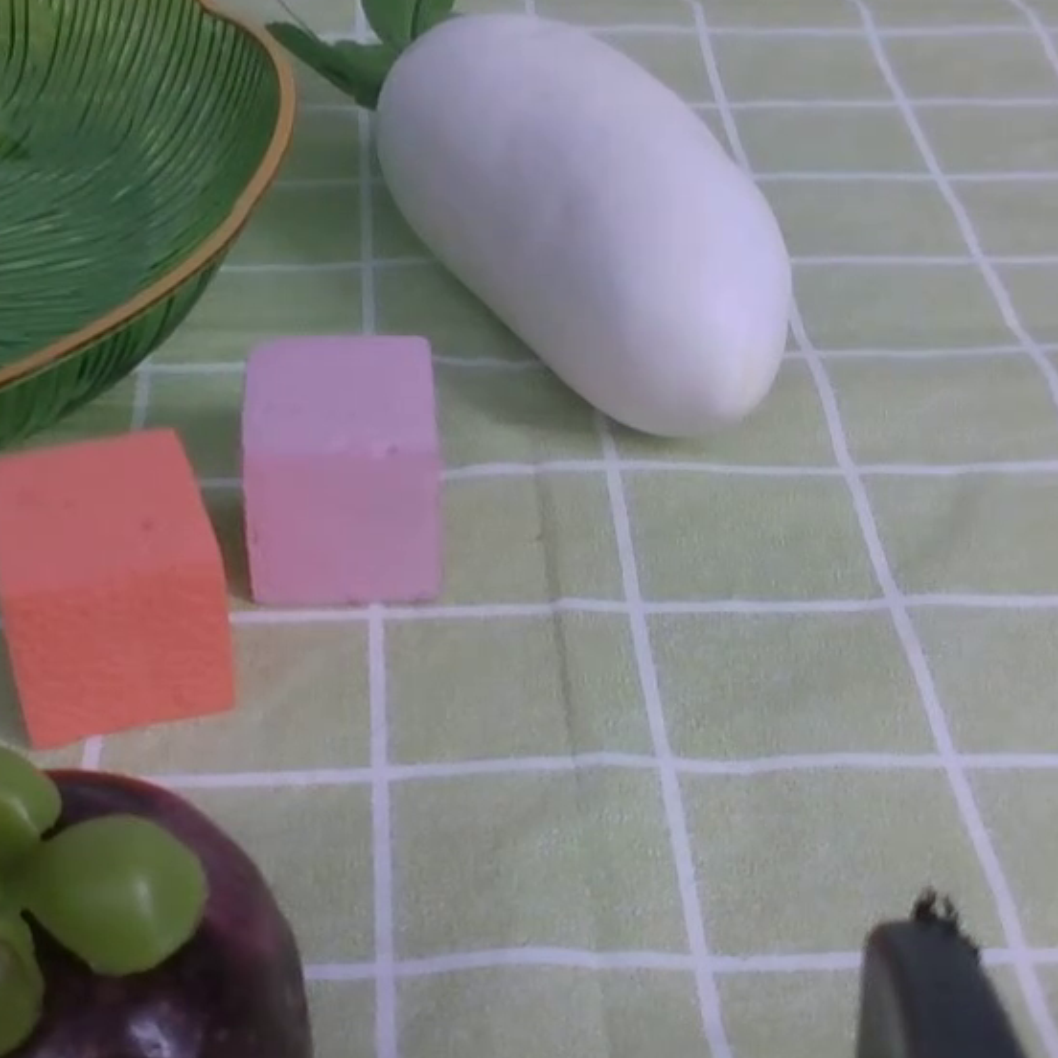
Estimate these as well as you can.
How wide is the matte pink-red cube located at column 336, row 416, so I know how far to open the claw?
around 34 mm
In terms of distance to the camera, which is greater: the mangosteen or the matte pink-red cube located at column 336, row 416?
the matte pink-red cube
Next: overall length of the matte pink-red cube located at column 336, row 416.
around 48 mm
